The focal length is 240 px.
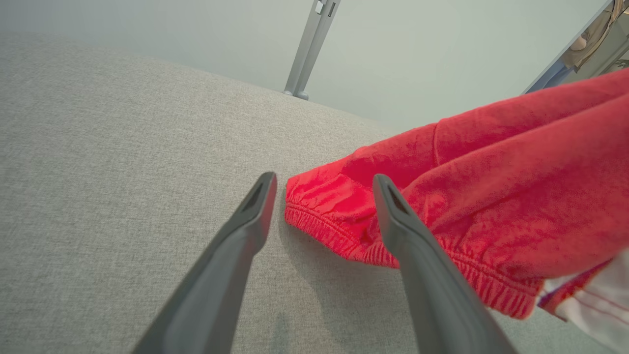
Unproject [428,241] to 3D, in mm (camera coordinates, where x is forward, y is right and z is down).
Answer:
(72, 35, 22)

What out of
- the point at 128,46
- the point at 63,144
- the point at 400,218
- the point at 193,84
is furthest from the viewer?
the point at 128,46

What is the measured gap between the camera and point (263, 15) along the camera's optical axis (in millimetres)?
557

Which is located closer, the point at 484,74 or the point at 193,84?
the point at 193,84

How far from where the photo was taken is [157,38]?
20.94 inches

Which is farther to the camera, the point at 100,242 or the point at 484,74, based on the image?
the point at 484,74

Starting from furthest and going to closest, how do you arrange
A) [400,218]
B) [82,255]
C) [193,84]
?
1. [193,84]
2. [82,255]
3. [400,218]

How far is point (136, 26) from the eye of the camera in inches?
19.94

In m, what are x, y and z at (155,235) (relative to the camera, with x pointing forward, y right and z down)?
(0.167, -0.112, 0.047)

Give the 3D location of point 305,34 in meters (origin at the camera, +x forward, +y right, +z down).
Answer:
(0.608, -0.021, -0.346)

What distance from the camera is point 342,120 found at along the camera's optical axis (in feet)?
1.346

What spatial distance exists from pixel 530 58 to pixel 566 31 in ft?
0.456

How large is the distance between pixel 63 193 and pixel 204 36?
1.711ft

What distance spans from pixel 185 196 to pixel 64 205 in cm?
7.6

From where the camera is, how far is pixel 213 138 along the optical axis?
0.252 meters

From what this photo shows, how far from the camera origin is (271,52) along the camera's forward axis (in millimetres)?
618

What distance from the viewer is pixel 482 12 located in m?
0.689

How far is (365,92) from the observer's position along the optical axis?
0.785 m

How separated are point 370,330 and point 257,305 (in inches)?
3.52

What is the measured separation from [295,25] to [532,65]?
926 millimetres

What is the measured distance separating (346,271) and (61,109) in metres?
0.296

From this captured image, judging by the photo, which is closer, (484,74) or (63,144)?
(63,144)

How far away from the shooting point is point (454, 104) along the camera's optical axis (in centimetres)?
91.3
